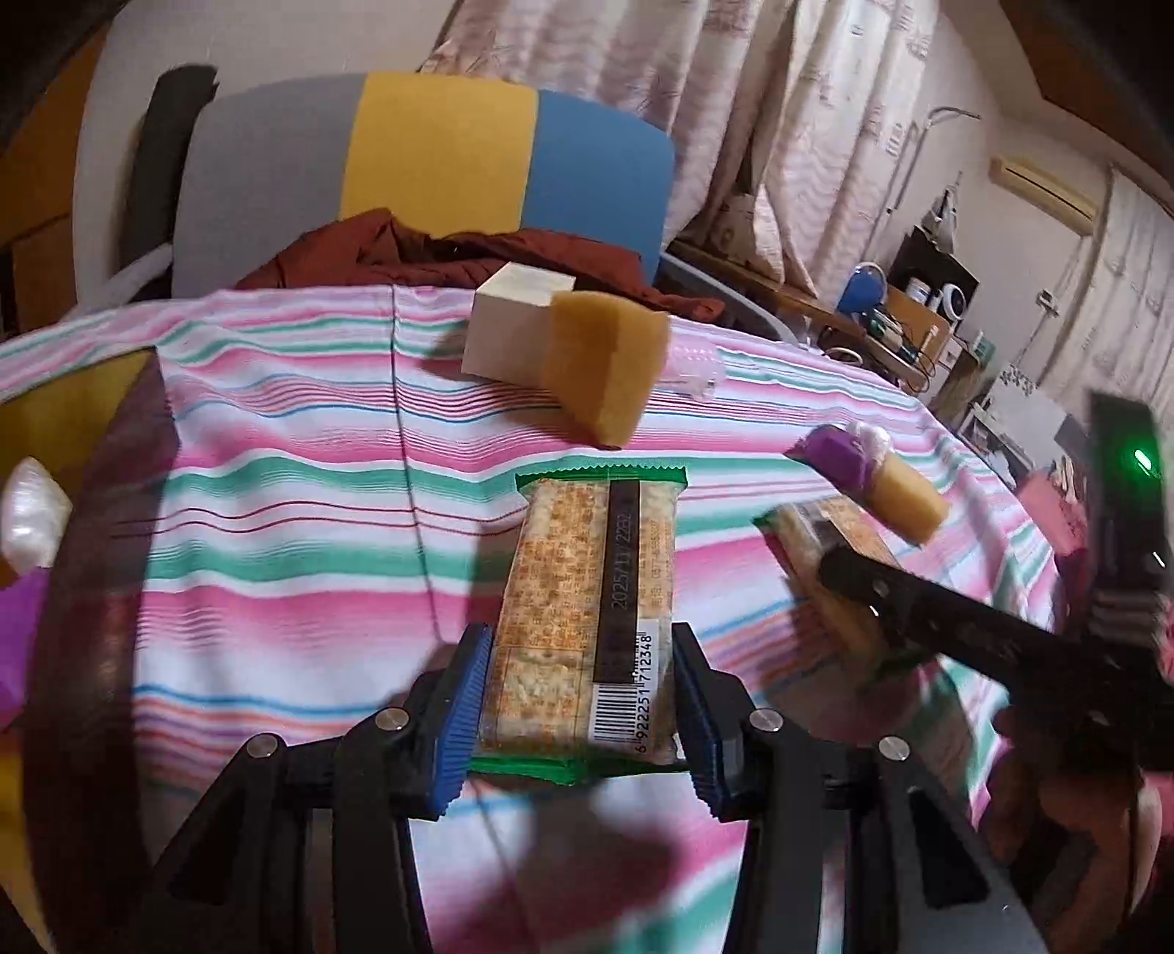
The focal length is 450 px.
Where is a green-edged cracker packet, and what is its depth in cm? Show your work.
Position in the image: (587, 557)
Endpoints: (498, 620), (671, 625)
Size in the image = sqrt((671 - 498)^2 + (625 - 620)^2) = 173 px
Real size: about 4.1 cm
Distance from the camera = focal length * real size / size in the image = 450 * 4.1 / 173 = 10.7 cm
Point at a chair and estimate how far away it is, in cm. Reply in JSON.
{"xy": [439, 153], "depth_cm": 63.2}
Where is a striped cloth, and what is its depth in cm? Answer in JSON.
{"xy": [293, 514], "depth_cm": 14.1}
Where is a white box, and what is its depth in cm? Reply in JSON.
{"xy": [513, 323], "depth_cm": 22.3}
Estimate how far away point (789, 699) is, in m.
0.135
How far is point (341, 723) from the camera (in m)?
0.097
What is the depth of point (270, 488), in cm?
14.6
